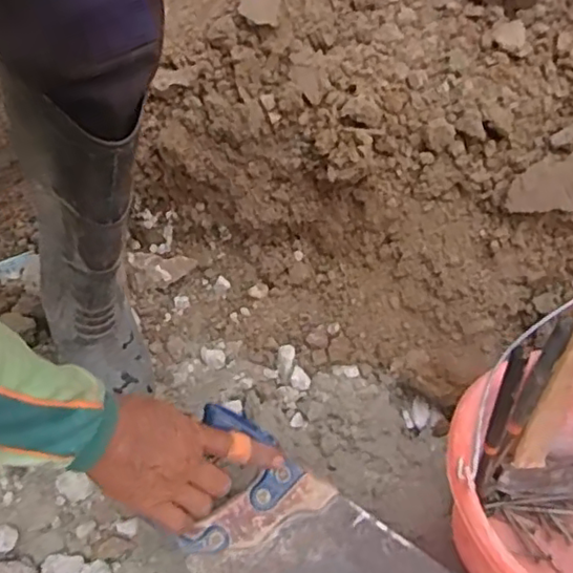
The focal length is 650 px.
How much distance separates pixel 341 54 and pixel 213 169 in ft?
0.668

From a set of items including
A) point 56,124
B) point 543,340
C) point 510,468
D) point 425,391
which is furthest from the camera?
point 425,391

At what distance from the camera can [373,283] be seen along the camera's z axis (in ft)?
2.587

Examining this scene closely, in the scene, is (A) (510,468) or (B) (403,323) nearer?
(A) (510,468)

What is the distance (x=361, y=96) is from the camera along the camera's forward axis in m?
0.753

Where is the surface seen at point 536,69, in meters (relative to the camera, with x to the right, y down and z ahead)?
(0.294, -0.256, 0.820)

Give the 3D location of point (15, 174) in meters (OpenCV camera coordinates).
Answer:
(-0.337, -0.139, 0.786)

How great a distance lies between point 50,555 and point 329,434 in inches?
12.35

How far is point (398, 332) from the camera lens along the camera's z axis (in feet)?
2.565

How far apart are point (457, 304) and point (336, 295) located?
137 millimetres

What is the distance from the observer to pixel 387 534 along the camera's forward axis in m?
0.598

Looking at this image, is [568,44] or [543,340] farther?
[568,44]

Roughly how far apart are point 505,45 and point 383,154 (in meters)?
0.219

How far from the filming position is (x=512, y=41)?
83.1cm

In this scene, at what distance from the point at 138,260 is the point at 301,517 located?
0.367 meters

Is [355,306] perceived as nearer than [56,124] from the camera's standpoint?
No

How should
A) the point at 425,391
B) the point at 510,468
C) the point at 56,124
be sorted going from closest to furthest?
1. the point at 56,124
2. the point at 510,468
3. the point at 425,391

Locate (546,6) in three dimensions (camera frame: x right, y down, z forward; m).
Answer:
(0.318, -0.345, 0.858)

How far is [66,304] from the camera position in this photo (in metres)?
0.648

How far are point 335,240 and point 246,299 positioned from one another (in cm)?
12.9

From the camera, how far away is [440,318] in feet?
2.553

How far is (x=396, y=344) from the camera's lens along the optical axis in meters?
0.780

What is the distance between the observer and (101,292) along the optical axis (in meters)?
0.634
